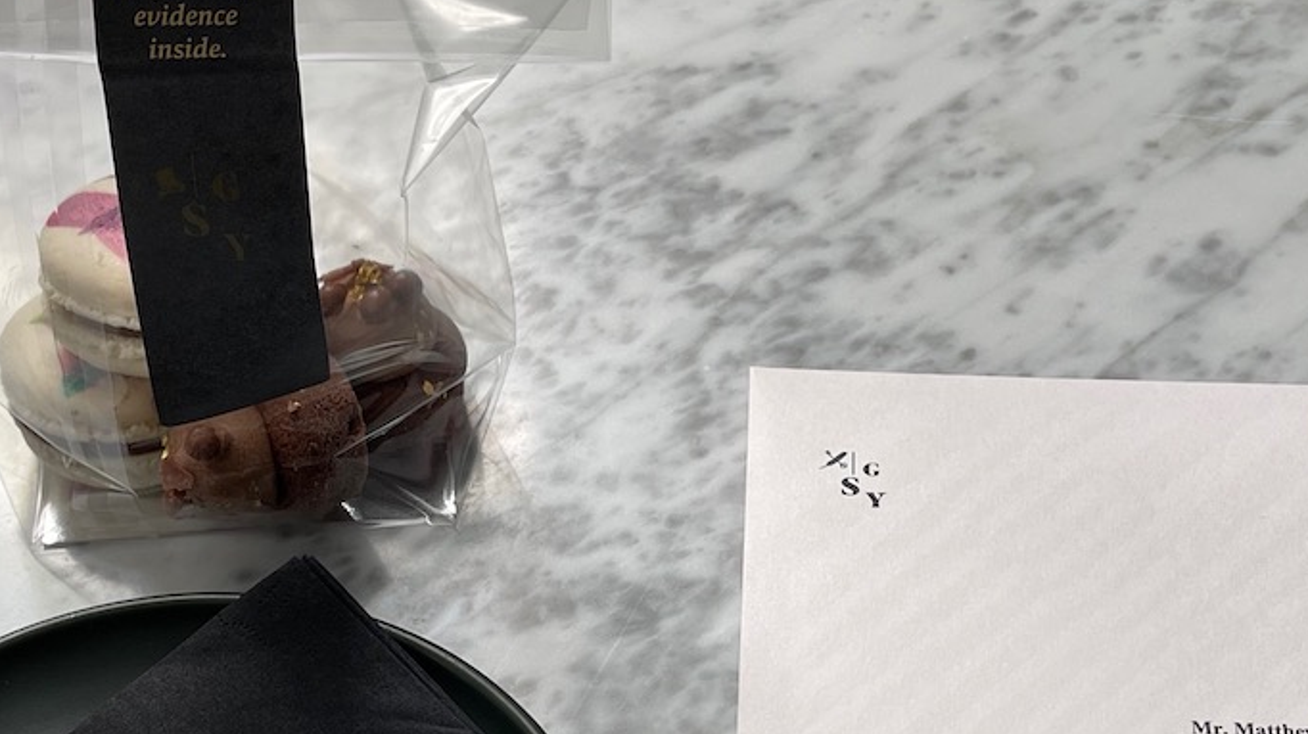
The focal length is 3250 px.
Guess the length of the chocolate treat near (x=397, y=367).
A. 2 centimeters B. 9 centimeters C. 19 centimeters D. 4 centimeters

D. 4 centimeters

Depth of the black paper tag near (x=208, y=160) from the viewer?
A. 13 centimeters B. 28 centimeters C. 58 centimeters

C. 58 centimeters

